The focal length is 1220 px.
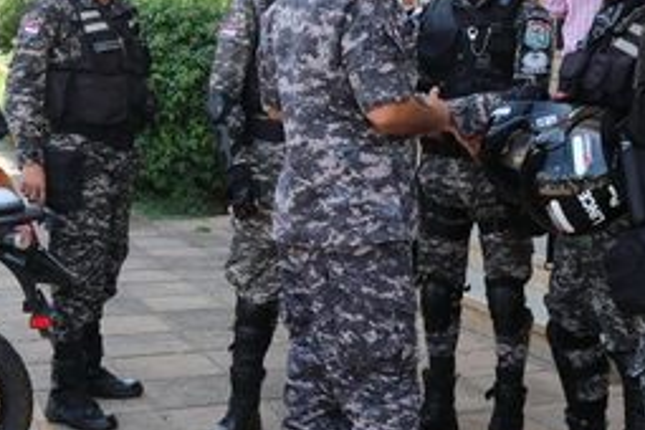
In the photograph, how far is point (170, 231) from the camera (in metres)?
9.69

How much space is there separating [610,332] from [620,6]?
1002 mm

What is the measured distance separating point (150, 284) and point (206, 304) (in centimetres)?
70

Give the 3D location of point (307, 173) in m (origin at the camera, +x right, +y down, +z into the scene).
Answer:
(-0.04, -0.12, 3.42)

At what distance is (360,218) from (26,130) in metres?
1.66

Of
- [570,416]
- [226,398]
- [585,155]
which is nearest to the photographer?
[585,155]

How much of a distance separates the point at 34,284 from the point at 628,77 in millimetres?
2034

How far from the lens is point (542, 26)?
4199 millimetres

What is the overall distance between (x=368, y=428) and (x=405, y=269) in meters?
0.46

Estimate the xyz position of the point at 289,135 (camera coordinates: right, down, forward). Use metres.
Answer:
(-0.09, -0.22, 3.48)

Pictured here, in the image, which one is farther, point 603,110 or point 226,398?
point 226,398

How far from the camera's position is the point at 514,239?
4345mm

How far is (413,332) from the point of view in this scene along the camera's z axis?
3468 mm

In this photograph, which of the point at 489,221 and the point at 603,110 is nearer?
the point at 603,110

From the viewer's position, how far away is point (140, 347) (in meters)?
5.91

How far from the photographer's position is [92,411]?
4.62 m

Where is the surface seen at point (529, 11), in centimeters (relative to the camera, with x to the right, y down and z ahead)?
(69, -69, 429)

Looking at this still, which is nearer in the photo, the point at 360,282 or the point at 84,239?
the point at 360,282

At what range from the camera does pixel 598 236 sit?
3693 millimetres

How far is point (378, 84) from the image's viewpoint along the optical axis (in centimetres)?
323

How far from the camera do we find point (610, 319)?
3.56 meters

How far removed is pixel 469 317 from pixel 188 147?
449 cm

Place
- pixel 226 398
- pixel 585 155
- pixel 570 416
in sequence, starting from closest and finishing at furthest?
1. pixel 585 155
2. pixel 570 416
3. pixel 226 398
